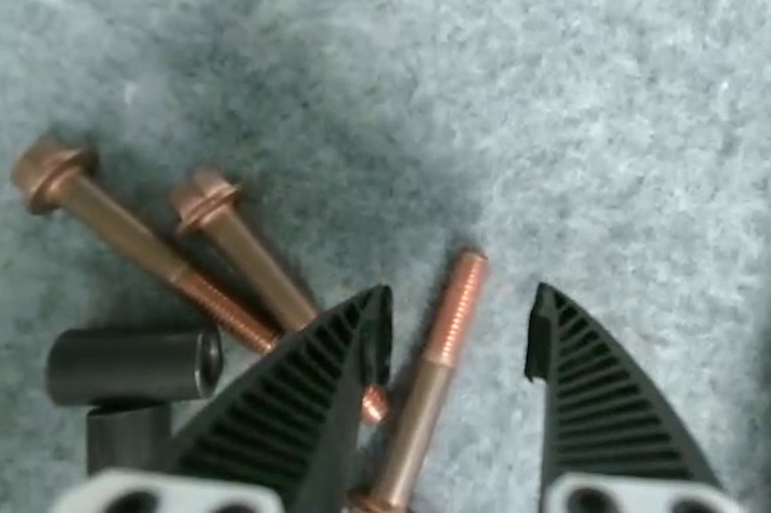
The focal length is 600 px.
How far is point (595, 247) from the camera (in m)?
0.161
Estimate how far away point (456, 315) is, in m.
0.149
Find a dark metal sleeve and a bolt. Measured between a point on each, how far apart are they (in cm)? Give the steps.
Dark metal sleeve: at (95, 366), depth: about 13.3 cm
Bolt: at (51, 173), depth: about 14.0 cm
Difference across the image: about 4.5 cm
Depth difference = 14.0 - 13.3 = 0.7 cm
Distance = sqrt(difference across the image^2 + depth difference^2) = sqrt(4.5^2 + 0.7^2) = 4.6 cm
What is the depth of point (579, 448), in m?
0.085
